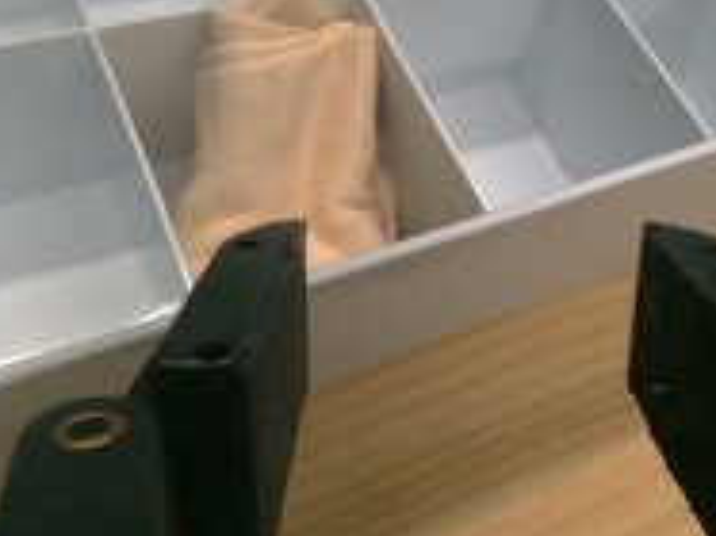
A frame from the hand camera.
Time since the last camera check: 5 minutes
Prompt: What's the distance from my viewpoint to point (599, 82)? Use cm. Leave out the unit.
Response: 21.7

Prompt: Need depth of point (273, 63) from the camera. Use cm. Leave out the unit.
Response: 17.5

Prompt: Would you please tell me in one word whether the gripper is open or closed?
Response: Open

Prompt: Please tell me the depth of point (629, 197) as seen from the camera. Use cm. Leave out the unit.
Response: 16.2

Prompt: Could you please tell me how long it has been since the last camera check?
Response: 5 minutes

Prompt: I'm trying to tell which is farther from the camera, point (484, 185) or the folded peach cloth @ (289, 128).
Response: point (484, 185)

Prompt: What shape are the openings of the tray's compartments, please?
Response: The compartments look rectangular.

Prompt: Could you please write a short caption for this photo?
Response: A folded peach cloth sits in one compartment of a divided tray, with black gripper fingers in front.

